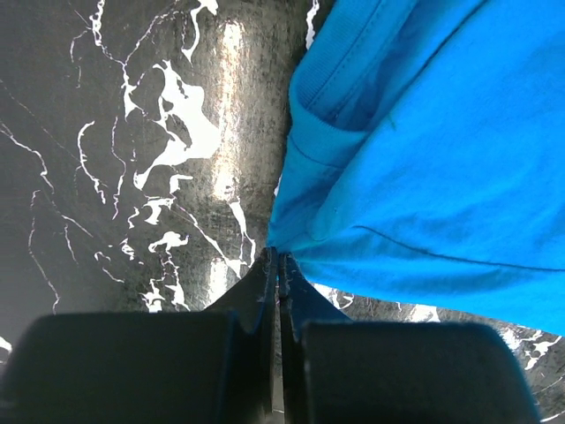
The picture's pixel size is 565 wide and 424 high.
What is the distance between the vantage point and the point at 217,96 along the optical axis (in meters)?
0.133

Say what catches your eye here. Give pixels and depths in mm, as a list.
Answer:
- blue cloth (424, 159): 127 mm

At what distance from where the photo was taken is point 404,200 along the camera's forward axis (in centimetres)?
13.7

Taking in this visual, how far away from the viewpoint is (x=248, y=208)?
0.160 meters

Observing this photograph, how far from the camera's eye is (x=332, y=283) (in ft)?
0.530

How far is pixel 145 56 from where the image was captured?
0.416ft

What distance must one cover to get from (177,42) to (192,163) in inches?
1.88

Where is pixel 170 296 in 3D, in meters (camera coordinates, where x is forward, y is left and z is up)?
(0.196, 0.065, -0.046)

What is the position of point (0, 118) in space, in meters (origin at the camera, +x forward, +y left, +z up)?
(0.144, 0.120, 0.041)

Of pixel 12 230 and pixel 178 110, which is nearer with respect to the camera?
pixel 178 110

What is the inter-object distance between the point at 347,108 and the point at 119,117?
92mm

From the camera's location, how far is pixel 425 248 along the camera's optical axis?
150mm

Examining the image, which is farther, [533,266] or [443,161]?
[533,266]

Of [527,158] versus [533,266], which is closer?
[527,158]

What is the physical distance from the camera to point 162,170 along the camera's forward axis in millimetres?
152

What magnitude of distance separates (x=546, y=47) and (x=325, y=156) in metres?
0.080

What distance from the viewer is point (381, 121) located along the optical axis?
0.116 m

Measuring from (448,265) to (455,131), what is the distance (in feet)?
0.206
